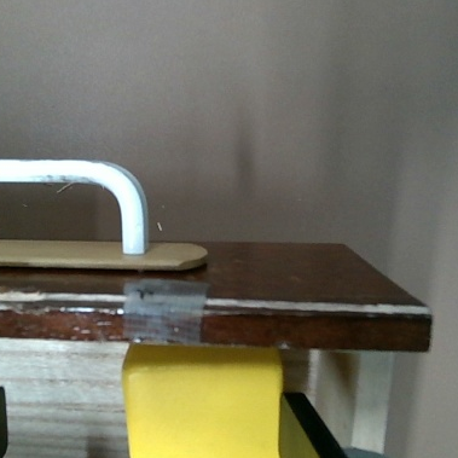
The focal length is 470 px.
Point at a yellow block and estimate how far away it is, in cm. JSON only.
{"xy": [203, 404], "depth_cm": 14.4}
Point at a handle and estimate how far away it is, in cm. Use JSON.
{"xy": [115, 178], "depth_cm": 15.1}
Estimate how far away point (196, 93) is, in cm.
28.9
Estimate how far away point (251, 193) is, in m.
0.301
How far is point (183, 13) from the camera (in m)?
0.278
